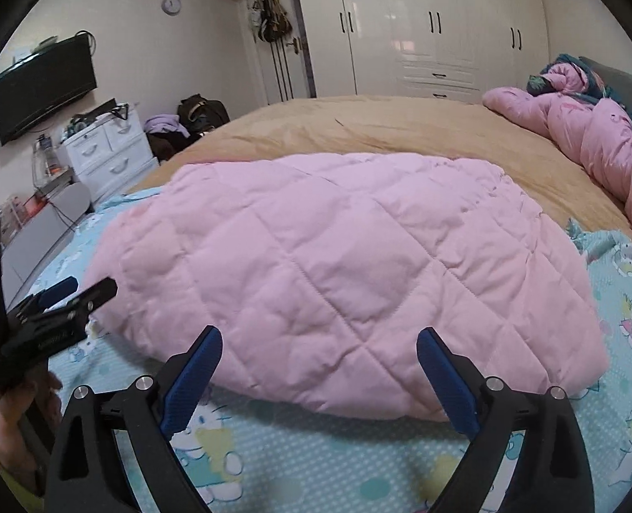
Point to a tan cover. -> (405, 120)
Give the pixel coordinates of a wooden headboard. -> I can't answer that: there isn't a wooden headboard in the photo.
